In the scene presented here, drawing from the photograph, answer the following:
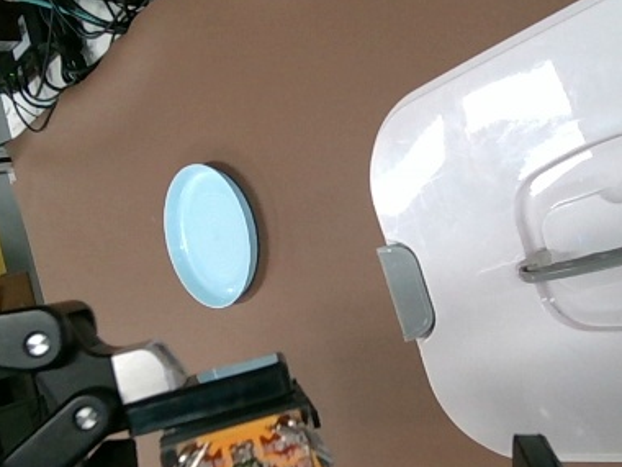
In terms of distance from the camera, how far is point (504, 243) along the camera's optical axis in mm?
356

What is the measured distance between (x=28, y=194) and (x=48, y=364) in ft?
3.971

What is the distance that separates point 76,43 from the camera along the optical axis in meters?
1.012

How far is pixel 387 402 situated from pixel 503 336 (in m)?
0.320

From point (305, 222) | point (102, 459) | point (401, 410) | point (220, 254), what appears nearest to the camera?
point (102, 459)

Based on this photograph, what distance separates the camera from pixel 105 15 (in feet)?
3.087

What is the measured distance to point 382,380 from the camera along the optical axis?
664 mm

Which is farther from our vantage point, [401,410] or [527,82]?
[401,410]

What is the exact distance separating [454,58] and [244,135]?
303 mm

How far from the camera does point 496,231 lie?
14.13 inches

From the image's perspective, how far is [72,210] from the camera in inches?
44.99

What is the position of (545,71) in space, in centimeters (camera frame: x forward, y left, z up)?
(32.0, -12.3, 8.5)

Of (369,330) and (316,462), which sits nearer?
(316,462)

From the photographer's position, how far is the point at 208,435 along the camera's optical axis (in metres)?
0.153

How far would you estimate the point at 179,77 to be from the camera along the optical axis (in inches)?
33.03

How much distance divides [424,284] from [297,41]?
1.206 ft

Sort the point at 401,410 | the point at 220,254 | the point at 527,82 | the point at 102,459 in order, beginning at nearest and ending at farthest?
the point at 102,459 < the point at 527,82 < the point at 401,410 < the point at 220,254

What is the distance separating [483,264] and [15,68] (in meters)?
1.032

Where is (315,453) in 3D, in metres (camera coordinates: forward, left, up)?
(0.152, -0.001, -0.052)

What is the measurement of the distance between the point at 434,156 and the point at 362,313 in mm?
317

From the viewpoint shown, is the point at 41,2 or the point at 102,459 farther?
the point at 41,2

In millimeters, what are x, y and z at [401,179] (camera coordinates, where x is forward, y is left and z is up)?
(400, -58, 34)

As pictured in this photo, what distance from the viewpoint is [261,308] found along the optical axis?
79.4 centimetres
